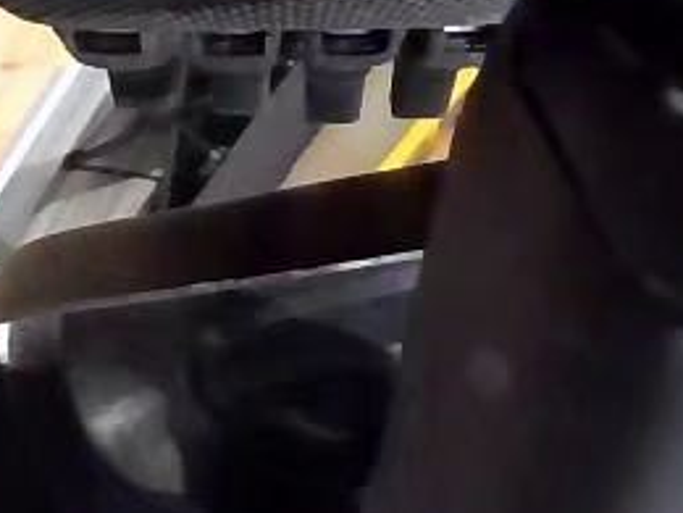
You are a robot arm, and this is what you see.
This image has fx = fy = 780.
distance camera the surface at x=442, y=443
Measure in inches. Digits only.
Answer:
2.6
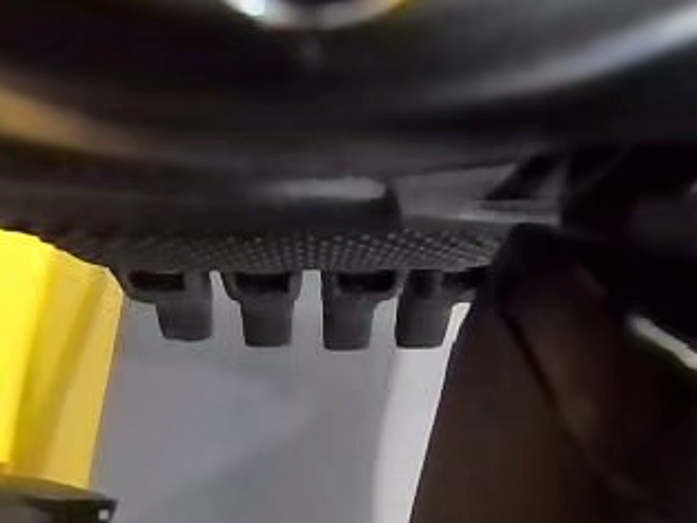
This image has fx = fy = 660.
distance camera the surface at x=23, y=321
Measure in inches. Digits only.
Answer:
12.4
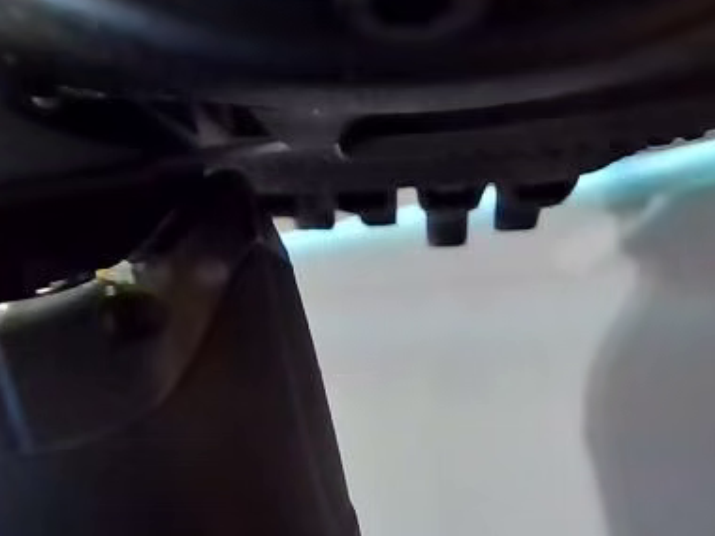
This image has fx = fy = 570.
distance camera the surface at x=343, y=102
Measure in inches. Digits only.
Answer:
2.4
